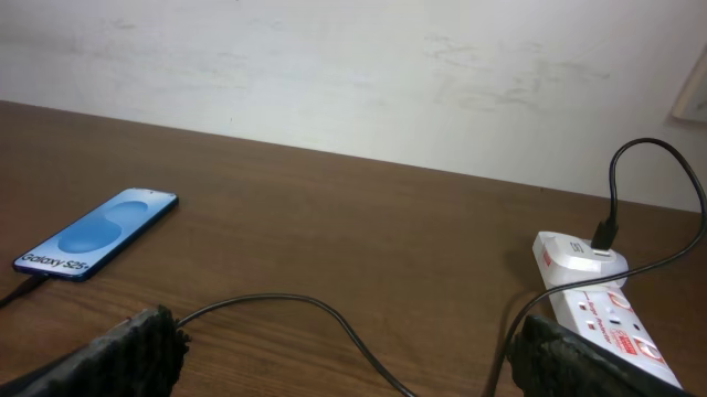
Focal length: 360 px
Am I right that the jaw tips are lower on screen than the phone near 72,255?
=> Yes
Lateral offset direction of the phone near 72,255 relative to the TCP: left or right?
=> Left
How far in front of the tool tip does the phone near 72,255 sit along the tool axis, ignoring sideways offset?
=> 8.5 inches
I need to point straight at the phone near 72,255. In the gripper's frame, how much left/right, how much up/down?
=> 10.7 inches to the left; 4.8 inches down
